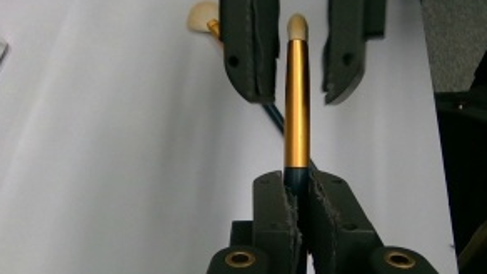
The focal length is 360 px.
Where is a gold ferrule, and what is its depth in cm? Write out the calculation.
Location: (297, 54)
Edges: (297, 40), (297, 166)
Size in pixels = 166 − 40 = 126 px
Actual size ≈ 3.6 cm
Distance = focal length × actual size / size in pixels = 360 × 3.6 / 126 = 10.3 cm
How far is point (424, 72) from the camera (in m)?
0.255
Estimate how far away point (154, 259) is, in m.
0.206
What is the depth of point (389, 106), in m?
0.244
